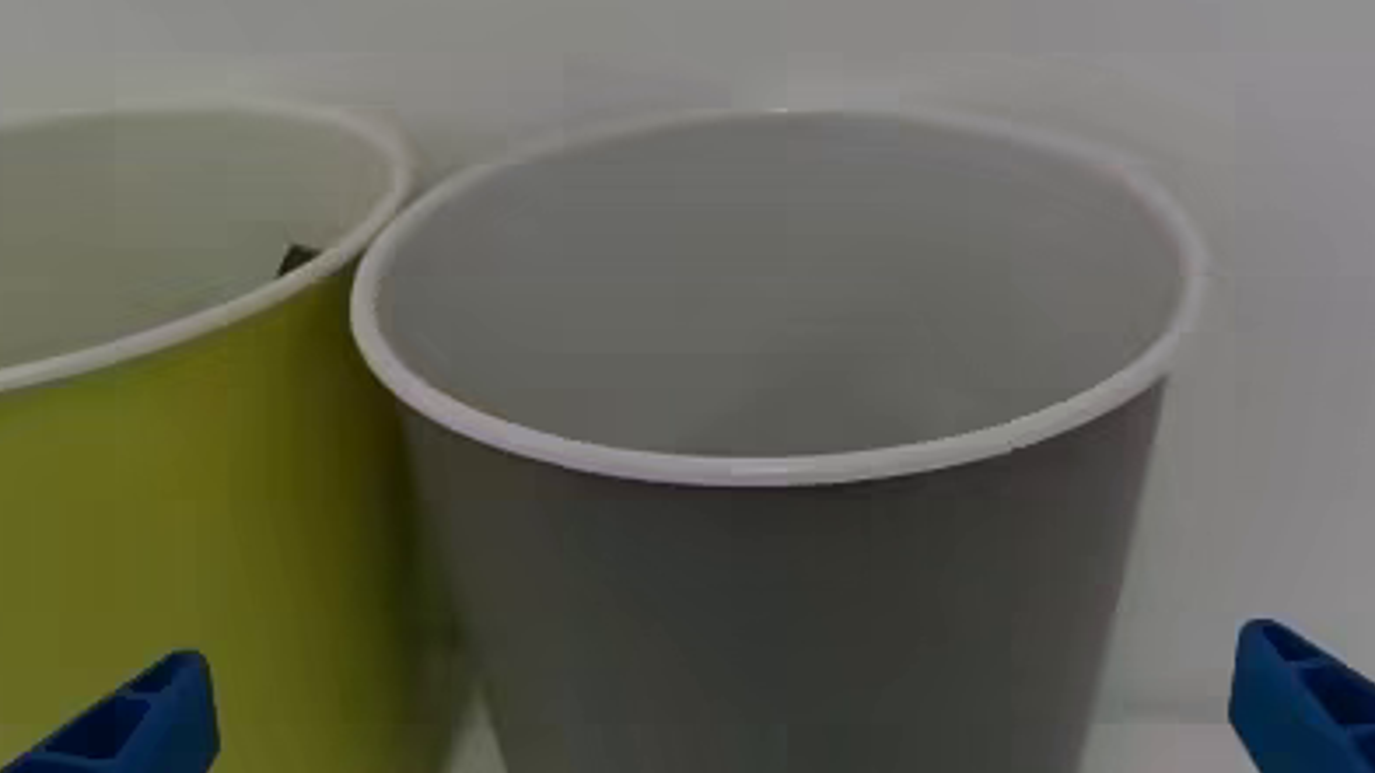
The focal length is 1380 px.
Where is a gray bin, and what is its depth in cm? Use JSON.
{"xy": [785, 561], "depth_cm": 26.8}
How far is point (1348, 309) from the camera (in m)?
0.427
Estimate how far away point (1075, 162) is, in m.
0.388
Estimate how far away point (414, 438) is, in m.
0.301
